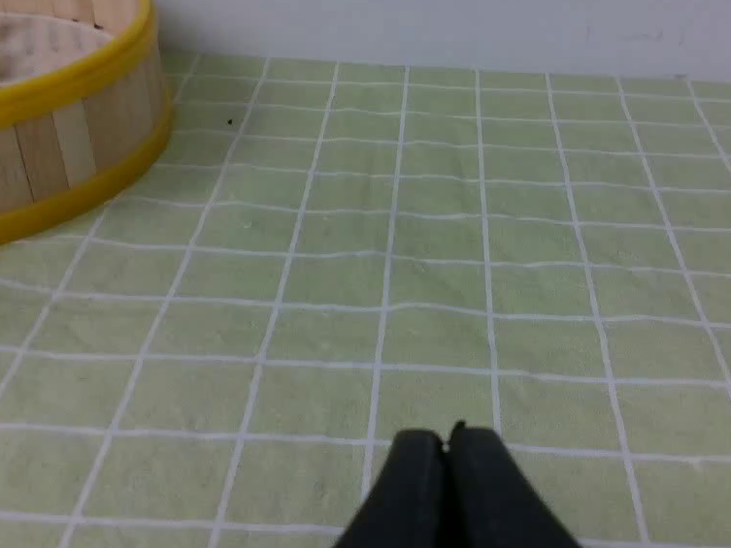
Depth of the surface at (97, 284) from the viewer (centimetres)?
40.3 centimetres
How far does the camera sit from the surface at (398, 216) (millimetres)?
450 millimetres
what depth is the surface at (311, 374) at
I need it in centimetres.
35.4 centimetres
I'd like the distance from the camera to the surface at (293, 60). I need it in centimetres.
60.8 centimetres
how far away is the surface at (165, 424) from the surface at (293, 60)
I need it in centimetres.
34.3 centimetres
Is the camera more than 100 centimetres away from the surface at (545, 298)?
nope
